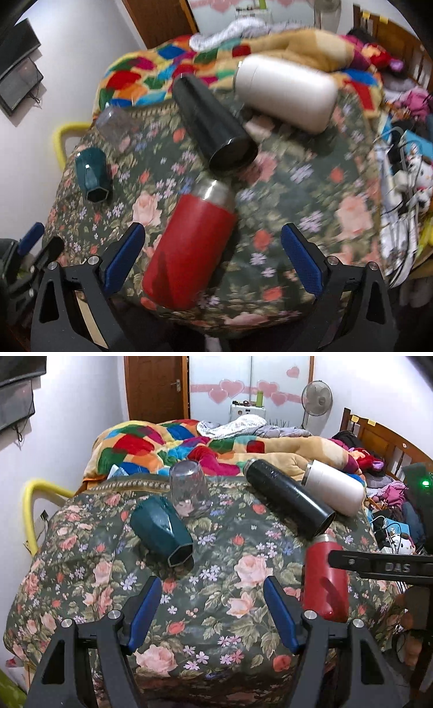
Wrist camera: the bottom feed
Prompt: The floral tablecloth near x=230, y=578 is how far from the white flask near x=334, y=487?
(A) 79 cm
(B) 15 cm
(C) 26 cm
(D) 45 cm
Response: C

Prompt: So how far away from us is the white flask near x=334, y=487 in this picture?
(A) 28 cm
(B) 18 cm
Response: A

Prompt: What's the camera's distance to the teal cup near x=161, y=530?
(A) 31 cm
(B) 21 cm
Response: B

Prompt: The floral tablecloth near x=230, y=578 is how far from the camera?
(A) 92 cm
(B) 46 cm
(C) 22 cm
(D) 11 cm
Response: C

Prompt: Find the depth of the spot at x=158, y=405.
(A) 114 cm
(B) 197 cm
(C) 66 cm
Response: B

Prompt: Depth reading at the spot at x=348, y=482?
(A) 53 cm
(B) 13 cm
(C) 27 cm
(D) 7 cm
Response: C

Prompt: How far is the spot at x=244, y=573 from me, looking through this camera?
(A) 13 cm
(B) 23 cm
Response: B

